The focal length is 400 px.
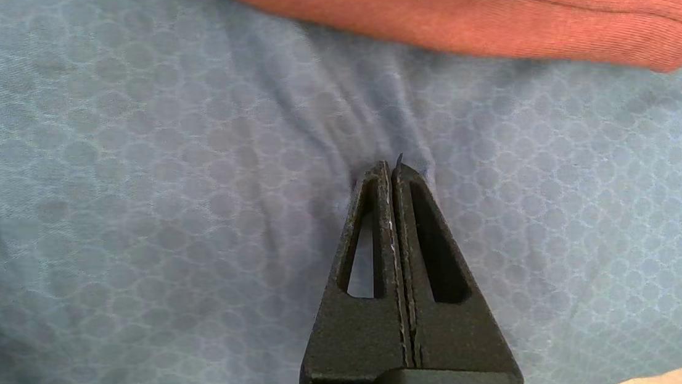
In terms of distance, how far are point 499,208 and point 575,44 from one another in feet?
0.186

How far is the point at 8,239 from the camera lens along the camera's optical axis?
0.103 meters

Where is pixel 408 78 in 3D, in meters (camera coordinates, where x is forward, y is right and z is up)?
(0.123, 0.021, 0.035)

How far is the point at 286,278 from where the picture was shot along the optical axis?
0.119 m

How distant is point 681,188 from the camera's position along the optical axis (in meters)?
0.141

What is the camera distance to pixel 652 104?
0.464 ft

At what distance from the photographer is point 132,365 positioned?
11.4 cm

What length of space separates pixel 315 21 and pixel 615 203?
0.119 metres

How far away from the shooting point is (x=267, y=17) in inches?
4.38

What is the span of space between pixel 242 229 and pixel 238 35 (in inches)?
2.11

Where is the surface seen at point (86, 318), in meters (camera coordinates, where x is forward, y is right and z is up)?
(0.109, -0.068, -0.034)

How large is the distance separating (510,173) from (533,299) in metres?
0.043

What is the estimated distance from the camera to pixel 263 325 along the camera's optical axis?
120 millimetres

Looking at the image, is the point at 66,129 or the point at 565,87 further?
the point at 565,87

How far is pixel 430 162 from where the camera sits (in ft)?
0.406

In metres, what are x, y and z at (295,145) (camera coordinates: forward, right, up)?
(0.116, -0.013, 0.013)

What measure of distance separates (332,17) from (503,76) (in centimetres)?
6.0

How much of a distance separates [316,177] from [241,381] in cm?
6.6

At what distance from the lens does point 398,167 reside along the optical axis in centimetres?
12.0

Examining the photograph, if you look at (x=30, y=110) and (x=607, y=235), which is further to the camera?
(x=607, y=235)
